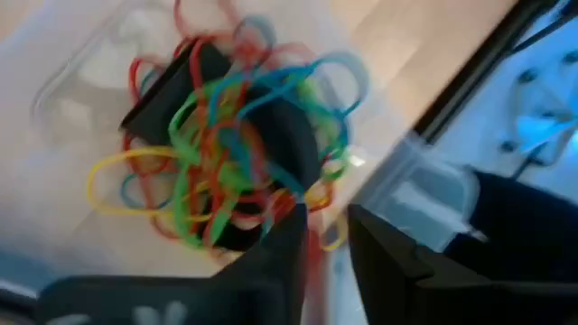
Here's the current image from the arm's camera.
Seen from the camera, the spot at (245, 145) lies at a depth of 5.7 inches.
Checking the spot at (278, 242) against the spot at (393, 99), the one with less depth is the spot at (278, 242).
Between the spot at (11, 90) and the spot at (392, 245), the greater distance from the camera belongs to the spot at (11, 90).
Seen from the camera, the spot at (7, 86) lies at a depth of 5.1 inches.
Going straight from the spot at (393, 99) to the spot at (168, 147) covers 6.4 inches.
